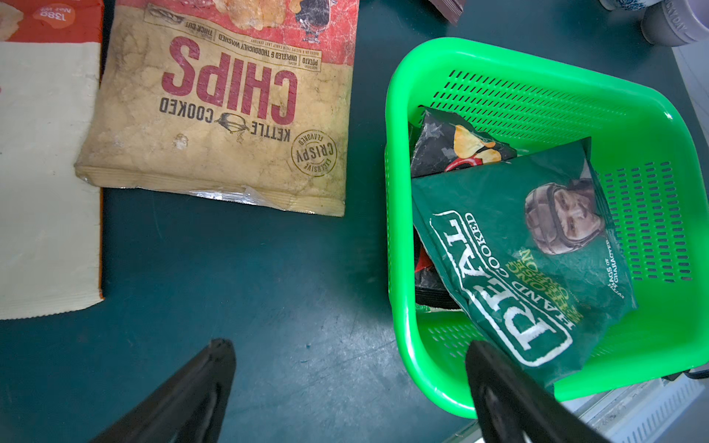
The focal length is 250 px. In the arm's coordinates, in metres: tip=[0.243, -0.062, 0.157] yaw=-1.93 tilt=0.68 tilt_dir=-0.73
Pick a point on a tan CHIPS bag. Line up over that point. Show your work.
Tan CHIPS bag: pixel (222, 116)
Where the gripper would land: (307, 298)
Error right in the picture: about -0.080 m
Error up in the picture: about 0.151 m
Picture right, in the arm's axes = (cos(yaw), sin(yaw)) = (cos(-1.93), sin(-1.93)) = (-0.352, -0.936)
Picture up, in the arm's axes = (-sin(yaw), cos(yaw)) = (0.936, -0.352)
Move = error right * picture right + error up * picture up = -0.080 * (-0.352, -0.936) + 0.151 * (0.936, -0.352) = (0.169, 0.022) m
Goal = tip + move = (0.243, -0.062) + (0.169, 0.022) = (0.412, -0.040) m
Distance to move = sqrt(0.169^2 + 0.022^2) = 0.170 m
Lined up already (within 0.02 m)? 0.170 >= 0.02, so no
